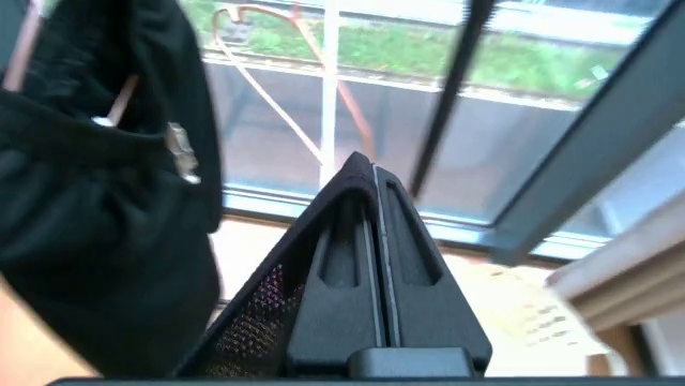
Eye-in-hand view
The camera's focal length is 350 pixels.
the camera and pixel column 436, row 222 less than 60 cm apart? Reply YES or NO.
NO.

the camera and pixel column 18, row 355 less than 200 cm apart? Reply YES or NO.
YES.

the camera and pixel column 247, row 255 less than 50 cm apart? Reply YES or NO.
NO.

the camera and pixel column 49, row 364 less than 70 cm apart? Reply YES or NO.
NO.

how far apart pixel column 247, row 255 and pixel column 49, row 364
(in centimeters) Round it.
62 cm.

